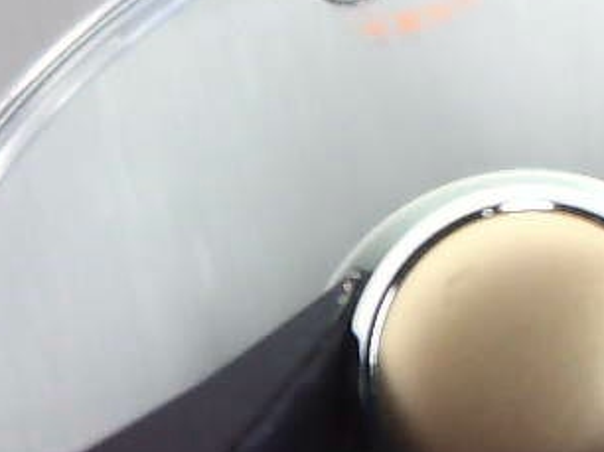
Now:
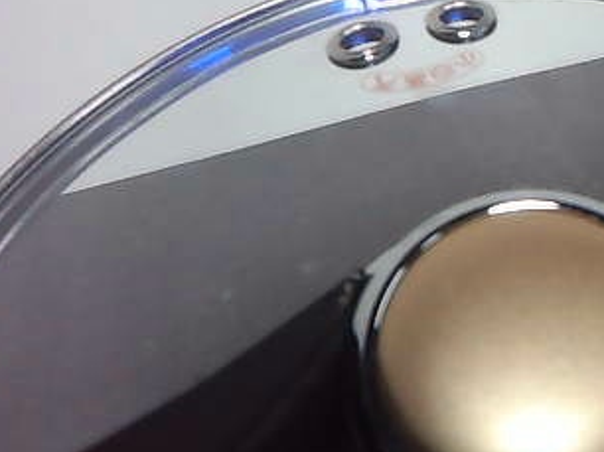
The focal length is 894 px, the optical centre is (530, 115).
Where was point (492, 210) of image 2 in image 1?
moved
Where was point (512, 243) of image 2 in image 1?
moved
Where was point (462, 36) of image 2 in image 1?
moved
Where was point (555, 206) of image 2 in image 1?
moved
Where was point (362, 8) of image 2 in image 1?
moved
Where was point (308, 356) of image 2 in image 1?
on the gripper
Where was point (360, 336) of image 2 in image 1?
on the gripper
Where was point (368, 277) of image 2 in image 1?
on the gripper
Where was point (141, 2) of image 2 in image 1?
out of view
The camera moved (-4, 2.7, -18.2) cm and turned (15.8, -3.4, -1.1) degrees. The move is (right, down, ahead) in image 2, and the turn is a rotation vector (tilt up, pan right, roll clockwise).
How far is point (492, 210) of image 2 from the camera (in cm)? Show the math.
In image 1: it moved, so can't triangulate
Estimated depth: about 10.9 cm
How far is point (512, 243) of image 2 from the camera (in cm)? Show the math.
In image 1: it moved, so can't triangulate
Estimated depth: about 10.5 cm
